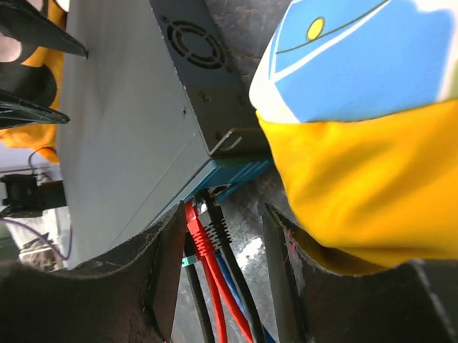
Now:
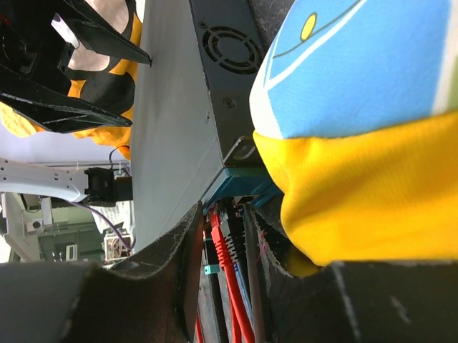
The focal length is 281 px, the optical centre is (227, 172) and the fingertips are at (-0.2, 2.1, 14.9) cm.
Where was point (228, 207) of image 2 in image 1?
[206, 198]
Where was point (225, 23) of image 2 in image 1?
[185, 17]
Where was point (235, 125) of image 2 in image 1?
[212, 118]
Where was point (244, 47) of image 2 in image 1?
[206, 42]
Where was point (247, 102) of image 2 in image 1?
[222, 95]
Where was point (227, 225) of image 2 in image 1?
[207, 215]
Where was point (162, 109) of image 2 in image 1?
[110, 105]
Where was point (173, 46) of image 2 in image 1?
[123, 38]
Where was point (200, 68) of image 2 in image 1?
[170, 63]
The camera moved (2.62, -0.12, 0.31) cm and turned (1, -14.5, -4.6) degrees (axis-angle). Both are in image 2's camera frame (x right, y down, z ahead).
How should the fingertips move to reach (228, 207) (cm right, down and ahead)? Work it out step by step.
Match in image 1: (206, 198)
Lens distortion: small
With the camera's turn undone = (206, 198) rotated by (-1, 14.5, 4.6) degrees = (275, 204)
Disparity in x = 275 - 228 = 47 px
Pixels from centre = 275 - 227 = 48 px
Depth = (focal length · move right - pixels from centre · move ahead) / disparity = (281 · 2.62 - 48 · 0.31) / 47 = (736.22 - 14.88) / 47 = 721.34 / 47 = 15.3 cm
Right of the camera = (x - centre x) · depth / focal length = (228 - 227) · 15.3 / 281 = 0.1 cm
Down from the camera = (y - centre y) · depth / focal length = (207 - 172) · 15.3 / 281 = 1.9 cm
From the fingertips = (right, down, depth) - fingertips = (0.1, 1.9, 15.3) - (-0.2, 2.1, 14.9) = (0.3, -0.2, 0.4) cm
If I closed now, would that point be between the fingertips? yes
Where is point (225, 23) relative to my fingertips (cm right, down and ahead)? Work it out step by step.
Match in image 1: (185, 17)
Lens distortion: small
With the camera's turn undone = (185, 17) rotated by (-1, 14.5, 4.6) degrees = (269, 23)
Disparity in x = 269 - 225 = 44 px
Pixels from centre = 269 - 227 = 42 px
Depth = (focal length · move right - pixels from centre · move ahead) / disparity = (281 · 2.62 - 42 · 0.31) / 44 = (736.22 - 13.02) / 44 = 723.2 / 44 = 16.4 cm
Right of the camera = (x - centre x) · depth / focal length = (225 - 227) · 16.4 / 281 = -0.1 cm
Down from the camera = (y - centre y) · depth / focal length = (23 - 172) · 16.4 / 281 = -8.7 cm
From the fingertips = (right, down, depth) - fingertips = (-0.1, -8.7, 16.4) - (-0.2, 2.1, 14.9) = (0.1, -10.8, 1.5) cm
If I closed now, would that point be between the fingertips? no
